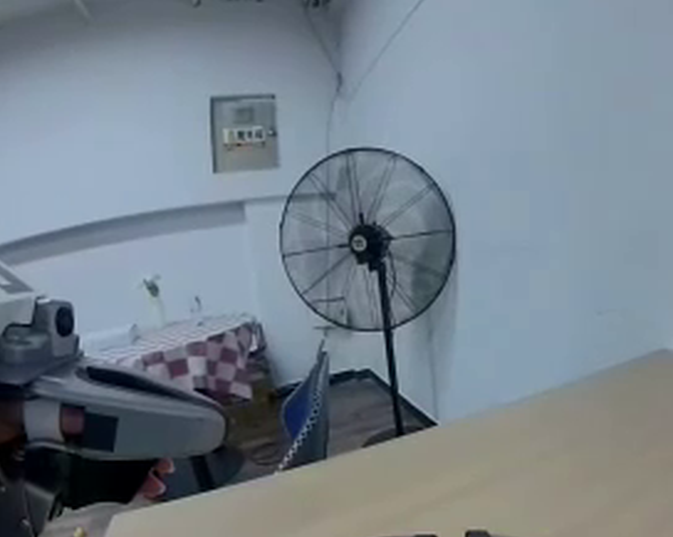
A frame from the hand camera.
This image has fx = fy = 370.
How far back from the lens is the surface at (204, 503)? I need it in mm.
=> 385 millimeters
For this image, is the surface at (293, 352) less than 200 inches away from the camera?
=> yes
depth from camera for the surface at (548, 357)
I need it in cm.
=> 94.4 centimeters
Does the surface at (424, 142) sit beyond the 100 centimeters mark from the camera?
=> yes
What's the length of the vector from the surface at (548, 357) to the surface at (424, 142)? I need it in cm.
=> 106.7 centimeters
